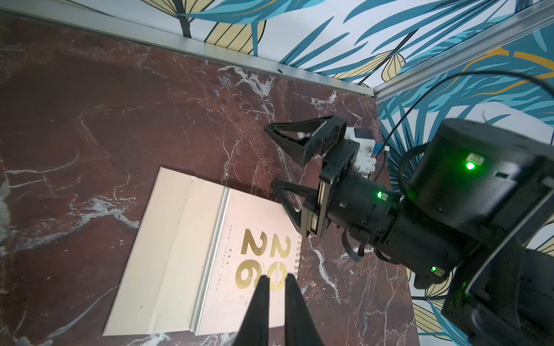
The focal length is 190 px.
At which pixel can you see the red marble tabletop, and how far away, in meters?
(89, 105), 0.192 meters

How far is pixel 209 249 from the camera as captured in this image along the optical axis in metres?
0.235

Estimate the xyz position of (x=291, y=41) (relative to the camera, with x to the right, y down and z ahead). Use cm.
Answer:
(2.6, -20.8, 32.8)

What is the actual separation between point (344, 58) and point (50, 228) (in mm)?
492

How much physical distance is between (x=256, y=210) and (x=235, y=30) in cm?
24.7

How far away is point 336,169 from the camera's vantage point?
0.583ft

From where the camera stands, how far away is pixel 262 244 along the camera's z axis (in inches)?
10.91

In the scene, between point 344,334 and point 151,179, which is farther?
point 344,334

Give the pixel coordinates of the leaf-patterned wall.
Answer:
(299, 36)

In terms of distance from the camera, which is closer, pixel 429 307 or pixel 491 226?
pixel 491 226

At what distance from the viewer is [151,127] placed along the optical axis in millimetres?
220

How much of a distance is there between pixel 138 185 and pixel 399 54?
0.543 meters

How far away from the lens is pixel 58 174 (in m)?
0.173

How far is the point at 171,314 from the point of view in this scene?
8.07 inches

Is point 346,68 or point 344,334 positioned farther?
point 346,68

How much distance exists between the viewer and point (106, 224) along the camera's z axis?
187 mm

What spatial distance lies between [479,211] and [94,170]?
0.316 metres

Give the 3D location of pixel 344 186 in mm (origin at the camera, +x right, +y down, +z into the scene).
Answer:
(68, 13, 194)

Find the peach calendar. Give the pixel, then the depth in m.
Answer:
(179,254), 0.217 m

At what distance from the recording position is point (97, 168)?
0.621 ft
